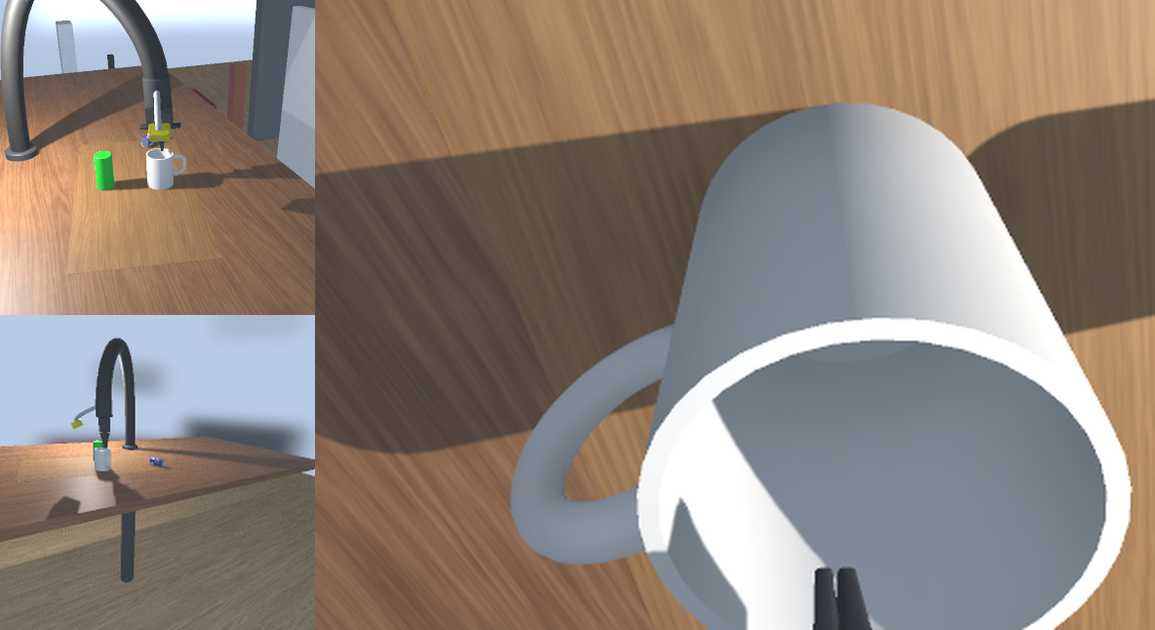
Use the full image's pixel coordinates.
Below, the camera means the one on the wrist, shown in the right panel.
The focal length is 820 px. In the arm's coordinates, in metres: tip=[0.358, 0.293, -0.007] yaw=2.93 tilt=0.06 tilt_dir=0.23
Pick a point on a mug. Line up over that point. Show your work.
Mug: at (848, 425)
Spot straight below the gripper: (815, 295)
Error right in the picture: about 0.007 m
Error up in the picture: about -0.019 m
Picture right, in the arm's axes = (cos(yaw), sin(yaw)) = (cos(2.93), sin(2.93)) = (-0.978, 0.210)
Picture up, in the arm's axes = (-sin(yaw), cos(yaw)) = (-0.210, -0.978)
Move = error right * picture right + error up * picture up = 0.007 * (-0.978, 0.210) + (-0.019) * (-0.210, -0.978) = (-0.003, 0.020) m
New position = tip + move = (0.358, 0.293) + (-0.003, 0.020) = (0.355, 0.313) m
Length of the move = sqrt((-0.003)^2 + 0.020^2) = 0.02022 m
Lined up before moving (within 0.02 m)? 0.02022 >= 0.02, so no
